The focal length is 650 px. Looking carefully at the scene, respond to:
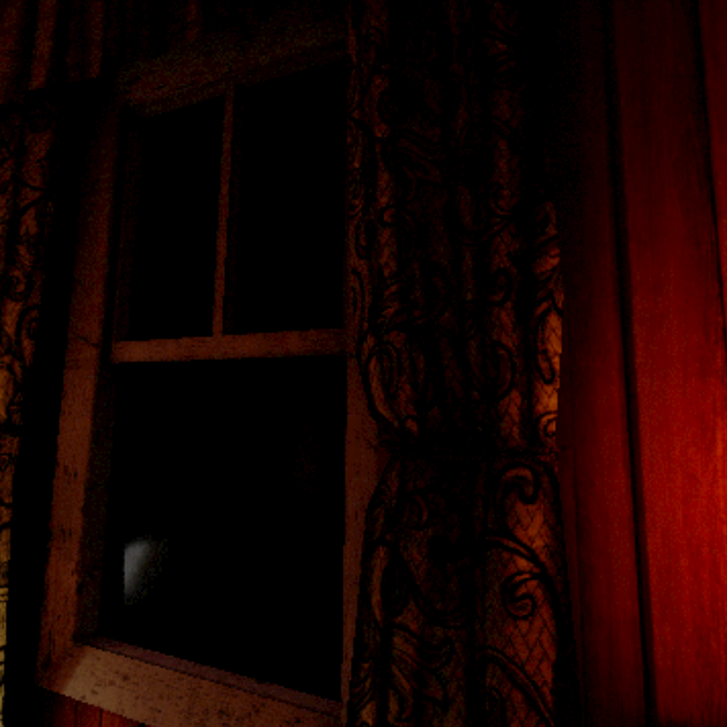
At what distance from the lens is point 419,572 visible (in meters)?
1.14

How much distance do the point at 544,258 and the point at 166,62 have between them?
4.35ft

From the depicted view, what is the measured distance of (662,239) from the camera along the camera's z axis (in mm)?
1048

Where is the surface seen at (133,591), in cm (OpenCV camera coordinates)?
(-57, 56, 188)

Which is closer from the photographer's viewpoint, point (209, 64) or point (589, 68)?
point (589, 68)

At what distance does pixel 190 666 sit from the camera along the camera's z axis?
171 cm

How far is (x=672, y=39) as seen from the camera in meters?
1.03

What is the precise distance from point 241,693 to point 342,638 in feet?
0.85

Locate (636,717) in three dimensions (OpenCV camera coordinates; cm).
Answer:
(44, 55, 109)

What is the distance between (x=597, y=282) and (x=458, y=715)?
0.74m

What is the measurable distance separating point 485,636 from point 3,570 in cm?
138

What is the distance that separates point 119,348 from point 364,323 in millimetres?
956

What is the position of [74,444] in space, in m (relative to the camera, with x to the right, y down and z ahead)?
(-0.76, 0.19, 1.94)

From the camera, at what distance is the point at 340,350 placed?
1.47 m

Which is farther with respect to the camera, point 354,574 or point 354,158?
point 354,574

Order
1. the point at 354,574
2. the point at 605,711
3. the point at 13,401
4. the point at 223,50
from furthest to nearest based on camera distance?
the point at 13,401
the point at 223,50
the point at 354,574
the point at 605,711

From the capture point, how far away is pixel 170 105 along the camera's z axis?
1.87 m

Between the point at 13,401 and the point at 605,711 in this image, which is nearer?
the point at 605,711

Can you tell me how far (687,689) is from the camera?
1.04m

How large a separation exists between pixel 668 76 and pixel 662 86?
0.07ft

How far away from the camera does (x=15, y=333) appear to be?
1.93 m

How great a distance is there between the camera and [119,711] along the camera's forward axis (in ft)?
5.74

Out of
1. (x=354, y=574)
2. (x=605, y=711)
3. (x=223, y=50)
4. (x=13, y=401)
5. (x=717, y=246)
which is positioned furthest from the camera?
(x=13, y=401)
